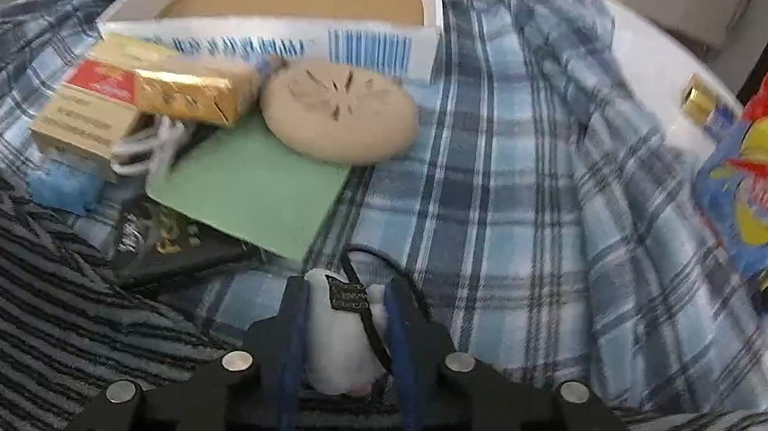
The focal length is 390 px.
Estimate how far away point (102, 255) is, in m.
0.16
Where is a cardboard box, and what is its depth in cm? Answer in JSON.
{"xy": [90, 111], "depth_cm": 16.4}
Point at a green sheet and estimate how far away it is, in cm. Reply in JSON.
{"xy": [240, 182], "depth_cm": 16.0}
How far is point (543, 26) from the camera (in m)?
0.23
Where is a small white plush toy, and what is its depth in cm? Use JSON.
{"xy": [344, 364], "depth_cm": 10.4}
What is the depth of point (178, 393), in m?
0.07
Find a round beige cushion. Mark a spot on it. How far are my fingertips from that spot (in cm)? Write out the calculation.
Where the fingertips would meet: pixel (344, 296), depth ~ 12.9 cm
Round beige cushion: pixel (334, 111), depth ~ 18.2 cm
Ahead = object depth - fingertip depth = 18.2 - 12.9 = 5.3 cm
Right of the fingertips ~ -0.4 cm
Down from the fingertips ~ -7.4 cm
Distance = sqrt(ahead**2 + right**2 + down**2) = sqrt(5.3**2 + (-0.4)**2 + (-7.4)**2) = 9.1 cm
